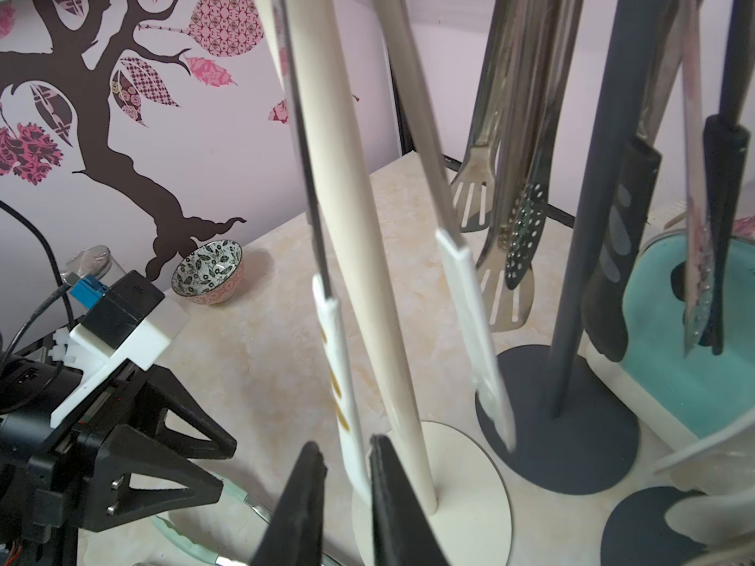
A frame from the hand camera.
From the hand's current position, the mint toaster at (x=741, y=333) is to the right.
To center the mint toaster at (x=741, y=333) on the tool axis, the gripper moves 25.2cm right and 6.1cm down.
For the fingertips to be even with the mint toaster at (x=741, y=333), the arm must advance 12.7cm.
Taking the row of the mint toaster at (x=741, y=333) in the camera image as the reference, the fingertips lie below it.
